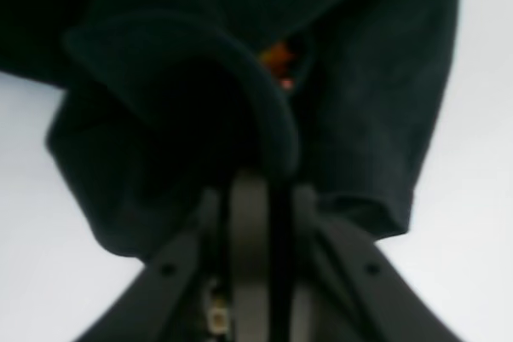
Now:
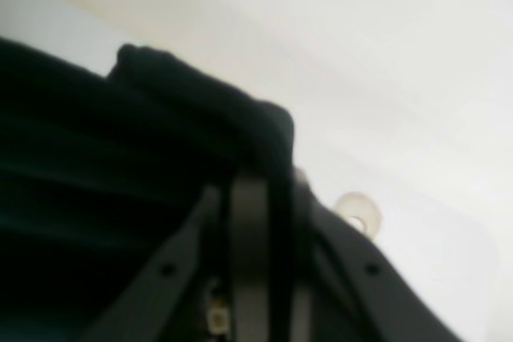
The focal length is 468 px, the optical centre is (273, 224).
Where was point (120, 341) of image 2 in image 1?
on the gripper
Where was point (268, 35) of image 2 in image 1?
out of view
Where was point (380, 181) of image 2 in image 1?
out of view
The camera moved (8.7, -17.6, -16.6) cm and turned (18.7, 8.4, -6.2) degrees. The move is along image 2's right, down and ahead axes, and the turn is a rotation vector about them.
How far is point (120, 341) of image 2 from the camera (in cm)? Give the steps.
Same point in image 1: it moves with the camera, so can't triangulate
Estimated depth ≈ 6.8 cm
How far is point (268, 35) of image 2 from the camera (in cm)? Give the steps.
Same point in image 1: out of view, so can't triangulate
Estimated depth ≈ 56.5 cm
